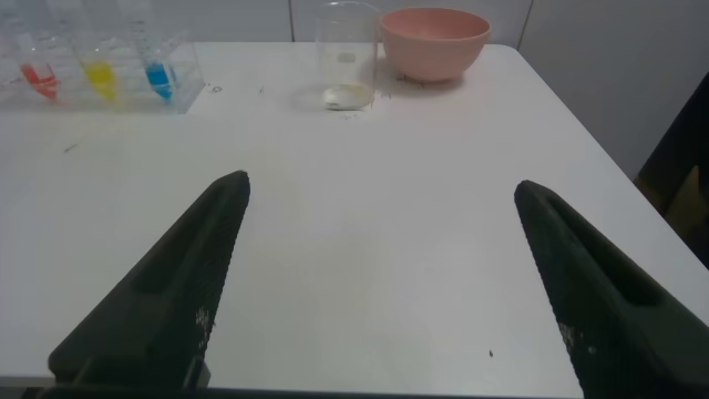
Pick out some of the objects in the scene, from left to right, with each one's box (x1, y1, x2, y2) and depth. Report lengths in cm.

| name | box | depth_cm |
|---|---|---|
| clear plastic centrifuge tube | [0, 0, 60, 101] | 42.8 |
| clear plastic tube rack | [0, 0, 204, 113] | 41.7 |
| clear plastic centrifuge tube | [48, 0, 119, 102] | 39.1 |
| clear plastic centrifuge tube | [119, 0, 175, 101] | 39.8 |
| clear glass beaker | [316, 1, 379, 110] | 43.1 |
| pink bowl | [380, 8, 491, 82] | 43.3 |

